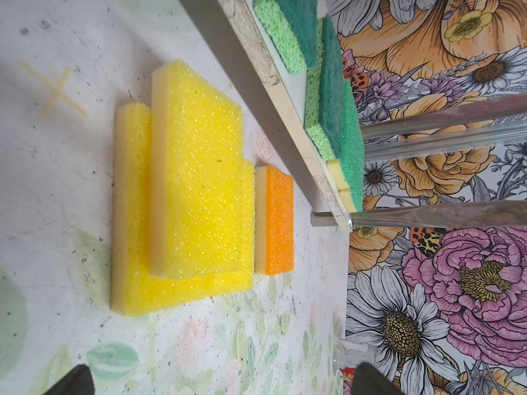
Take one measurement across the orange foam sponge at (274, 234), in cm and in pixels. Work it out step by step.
Actual size ~ 11.4 cm
Opposite edges: (274, 274), (275, 168)
Size in pixels = sqrt((275 - 274)**2 + (274 - 168)**2) = 106 px
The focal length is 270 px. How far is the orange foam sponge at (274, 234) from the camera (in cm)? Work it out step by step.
Distance from the camera = focal length * actual size / size in pixels = 270 * 11.4 / 106 = 29.0 cm
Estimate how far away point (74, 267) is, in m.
0.143
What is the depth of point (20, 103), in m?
0.124
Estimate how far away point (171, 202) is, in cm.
14.6
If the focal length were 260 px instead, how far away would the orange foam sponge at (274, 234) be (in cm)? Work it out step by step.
Distance from the camera = focal length * actual size / size in pixels = 260 * 11.4 / 106 = 28.0 cm
